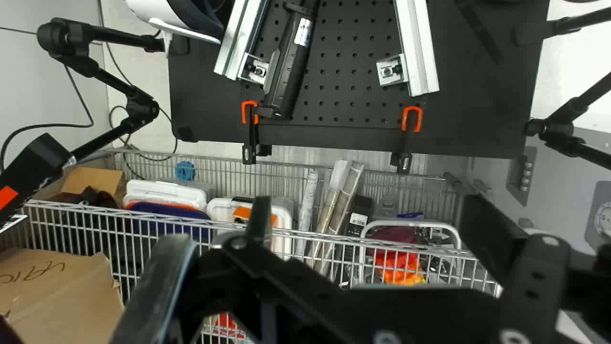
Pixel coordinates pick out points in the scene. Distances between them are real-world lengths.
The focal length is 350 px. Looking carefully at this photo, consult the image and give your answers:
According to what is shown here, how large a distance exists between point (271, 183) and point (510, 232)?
3.945 ft

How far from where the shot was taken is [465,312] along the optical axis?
0.085 metres

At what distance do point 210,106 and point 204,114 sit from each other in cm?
1.8

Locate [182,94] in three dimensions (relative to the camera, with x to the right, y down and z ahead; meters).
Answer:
(-0.225, -0.142, 0.632)

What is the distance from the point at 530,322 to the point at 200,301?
88 millimetres

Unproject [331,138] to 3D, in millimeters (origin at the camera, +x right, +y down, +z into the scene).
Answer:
(40, -60, 601)

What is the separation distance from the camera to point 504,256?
0.130m

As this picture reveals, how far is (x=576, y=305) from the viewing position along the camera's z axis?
0.118 metres

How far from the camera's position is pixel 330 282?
0.282 feet

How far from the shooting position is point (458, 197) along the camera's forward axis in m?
1.163

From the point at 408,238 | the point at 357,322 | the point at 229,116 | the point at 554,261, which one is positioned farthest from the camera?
the point at 408,238

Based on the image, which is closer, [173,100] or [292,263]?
[292,263]

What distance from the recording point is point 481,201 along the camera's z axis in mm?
150

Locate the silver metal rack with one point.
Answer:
(295, 234)

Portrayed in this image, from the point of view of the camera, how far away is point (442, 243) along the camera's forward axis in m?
1.070

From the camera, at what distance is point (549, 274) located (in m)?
0.093

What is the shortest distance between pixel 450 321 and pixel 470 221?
82 mm

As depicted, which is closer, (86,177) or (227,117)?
(227,117)

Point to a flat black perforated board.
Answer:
(353,86)
